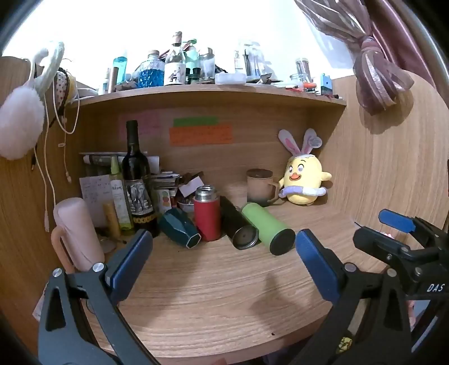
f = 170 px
Quick check: width of the green cup?
6 centimeters wide.
Which is the closer of the two, the red tumbler or the brown mug?
The red tumbler, by the look of it.
Taking depth into account, what's the distance between the brown mug located at (259, 179) and the green cup located at (276, 236)?
Best guess: 25 centimeters.
